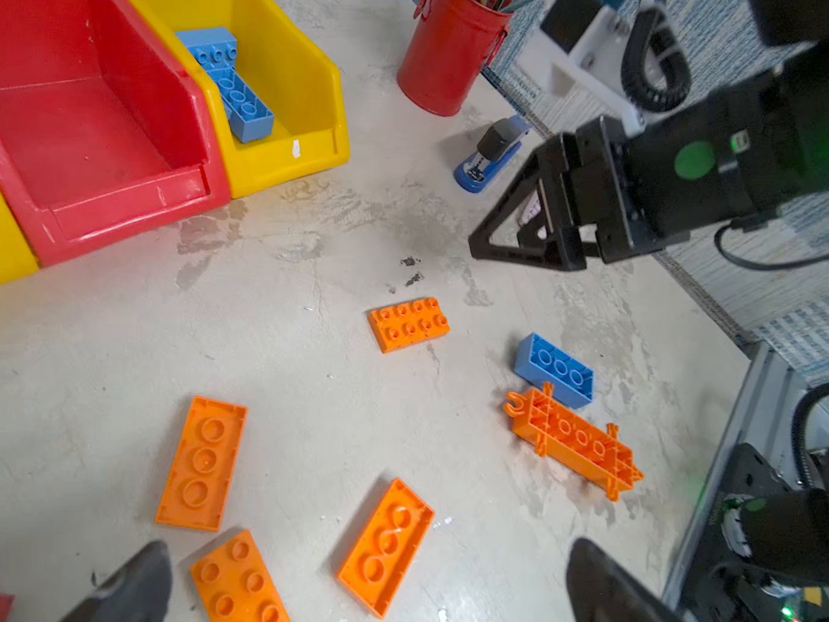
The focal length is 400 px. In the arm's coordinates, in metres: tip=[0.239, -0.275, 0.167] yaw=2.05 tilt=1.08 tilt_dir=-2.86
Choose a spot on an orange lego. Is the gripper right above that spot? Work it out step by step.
Orange lego: at (372, 572)
Spot straight below the gripper: (268, 587)
Offset right in the picture ≈ 0.059 m
Offset up in the picture ≈ 0.007 m
Picture right, in the arm's axes = (cos(yaw), sin(yaw)) = (cos(2.05), sin(2.05)) = (-0.461, 0.887)
Picture up, in the arm's axes = (-sin(yaw), cos(yaw)) = (-0.887, -0.461)
Move = offset right × picture right + offset up × picture up = 0.059 × (-0.461, 0.887) + 0.007 × (-0.887, -0.461) = (-0.033, 0.049) m
New position = tip + move = (0.239, -0.275) + (-0.033, 0.049) = (0.206, -0.226) m
Length of the move = √((-0.033)² + 0.049²) = 0.059 m
Lined up (within 0.02 m)? 0.059 ≥ 0.02, so no
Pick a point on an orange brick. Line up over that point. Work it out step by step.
Orange brick: at (192, 507)
Spot straight below the gripper: (268, 587)
Offset right in the picture ≈ -0.044 m
Offset up in the picture ≈ 0.033 m
Picture right, in the arm's axes = (cos(yaw), sin(yaw)) = (cos(2.05), sin(2.05)) = (-0.461, 0.887)
Picture up, in the arm's axes = (-sin(yaw), cos(yaw)) = (-0.887, -0.461)
Move = offset right × picture right + offset up × picture up = -0.044 × (-0.461, 0.887) + 0.033 × (-0.887, -0.461) = (-0.009, -0.054) m
New position = tip + move = (0.239, -0.275) + (-0.009, -0.054) = (0.230, -0.329) m
Length of the move = √((-0.009)² + (-0.054)²) = 0.055 m
Lined up before the move (within 0.02 m)? 0.055 ≥ 0.02, so no
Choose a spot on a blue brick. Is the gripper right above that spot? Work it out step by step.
Blue brick: at (544, 364)
Spot straight below the gripper: (268, 587)
Offset right in the picture ≈ 0.207 m
Offset up in the picture ≈ 0.148 m
Picture right, in the arm's axes = (cos(yaw), sin(yaw)) = (cos(2.05), sin(2.05)) = (-0.461, 0.887)
Picture up, in the arm's axes = (-sin(yaw), cos(yaw)) = (-0.887, -0.461)
Move = offset right × picture right + offset up × picture up = 0.207 × (-0.461, 0.887) + 0.148 × (-0.887, -0.461) = (-0.227, 0.115) m
New position = tip + move = (0.239, -0.275) + (-0.227, 0.115) = (0.012, -0.160) m
Length of the move = √((-0.227)² + 0.115²) = 0.254 m
Lined up (within 0.02 m)? 0.254 ≥ 0.02, so no
